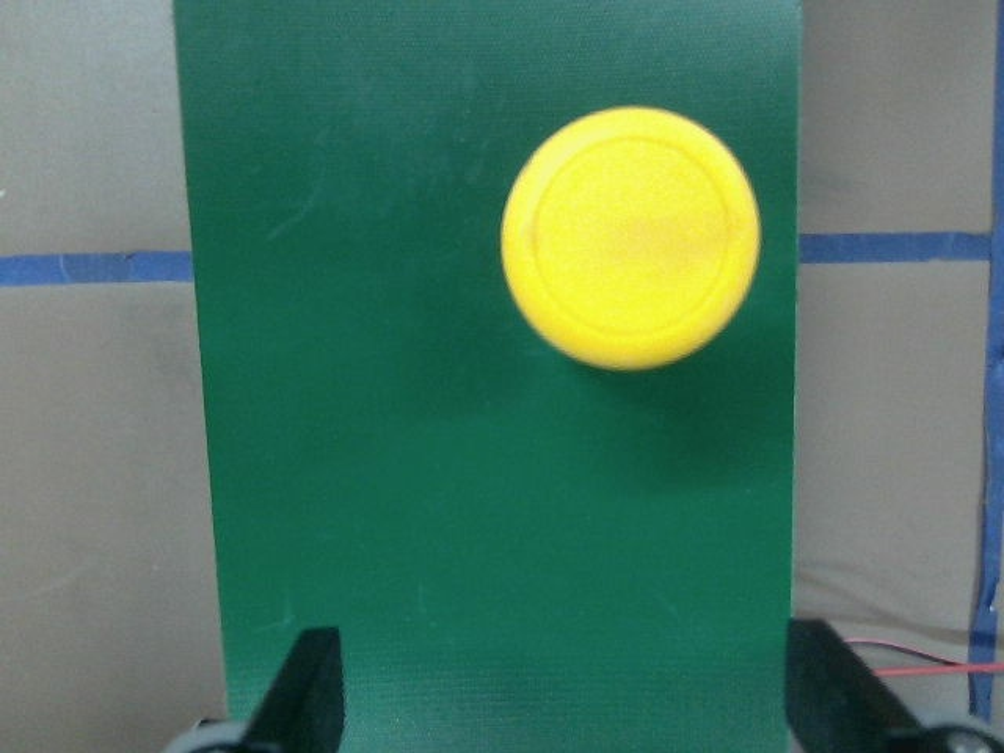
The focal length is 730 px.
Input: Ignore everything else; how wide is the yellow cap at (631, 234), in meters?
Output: Looks like 0.051 meters.
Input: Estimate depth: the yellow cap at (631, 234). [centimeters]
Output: 14.0 centimeters or so.
